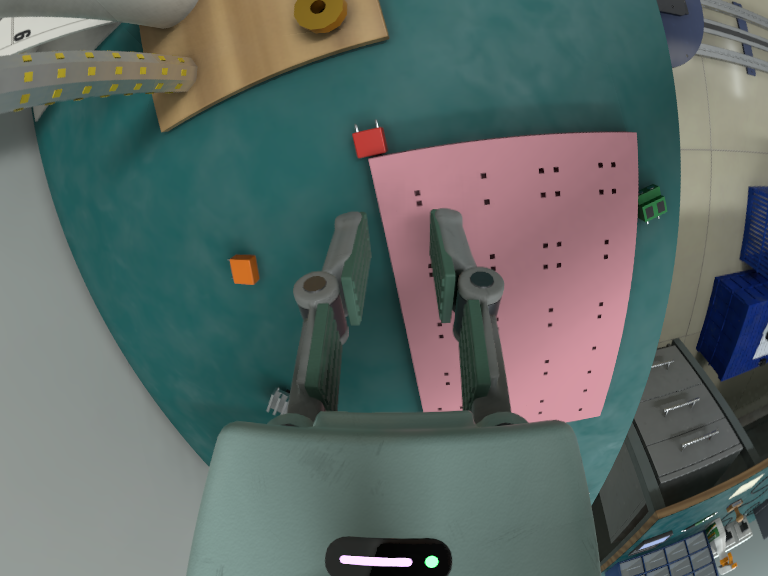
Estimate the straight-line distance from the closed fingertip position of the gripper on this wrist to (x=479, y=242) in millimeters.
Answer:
72

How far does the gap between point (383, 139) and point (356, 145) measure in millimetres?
16

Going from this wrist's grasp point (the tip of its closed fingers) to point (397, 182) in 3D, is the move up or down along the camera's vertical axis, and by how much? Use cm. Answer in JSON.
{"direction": "up", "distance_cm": 4.4}

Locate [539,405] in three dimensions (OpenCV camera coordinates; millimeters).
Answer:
(128, 97, 240)

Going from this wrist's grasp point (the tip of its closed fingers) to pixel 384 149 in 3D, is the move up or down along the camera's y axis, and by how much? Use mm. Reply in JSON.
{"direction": "up", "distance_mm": 62}

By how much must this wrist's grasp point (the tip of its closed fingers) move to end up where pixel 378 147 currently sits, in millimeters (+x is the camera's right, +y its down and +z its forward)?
(-9, -64, 37)

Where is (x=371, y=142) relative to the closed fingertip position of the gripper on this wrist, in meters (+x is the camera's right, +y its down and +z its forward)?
(-0.013, -0.066, 0.036)

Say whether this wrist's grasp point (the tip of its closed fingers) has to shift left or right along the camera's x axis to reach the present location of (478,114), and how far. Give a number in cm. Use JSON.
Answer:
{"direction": "right", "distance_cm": 4.7}

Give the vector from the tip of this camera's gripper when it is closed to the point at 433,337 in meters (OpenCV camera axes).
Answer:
(0.027, 0.048, 0.087)

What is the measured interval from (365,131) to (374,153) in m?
0.01

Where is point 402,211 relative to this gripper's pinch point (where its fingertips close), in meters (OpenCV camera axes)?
(0.004, -0.029, 0.050)

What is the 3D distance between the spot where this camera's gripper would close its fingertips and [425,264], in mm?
66

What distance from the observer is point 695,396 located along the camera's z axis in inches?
30.34

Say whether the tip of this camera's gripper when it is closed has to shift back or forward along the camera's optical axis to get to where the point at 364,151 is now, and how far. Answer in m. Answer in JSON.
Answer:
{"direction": "forward", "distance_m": 0.039}

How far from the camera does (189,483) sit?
0.39m

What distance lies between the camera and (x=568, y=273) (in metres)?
0.18

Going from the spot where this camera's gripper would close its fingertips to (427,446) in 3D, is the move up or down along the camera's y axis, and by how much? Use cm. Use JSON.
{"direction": "down", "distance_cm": 4.2}

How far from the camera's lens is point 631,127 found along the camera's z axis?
0.14 m

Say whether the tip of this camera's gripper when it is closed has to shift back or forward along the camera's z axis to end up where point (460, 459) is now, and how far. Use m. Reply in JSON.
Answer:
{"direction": "back", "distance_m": 0.086}

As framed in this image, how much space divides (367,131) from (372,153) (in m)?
0.01
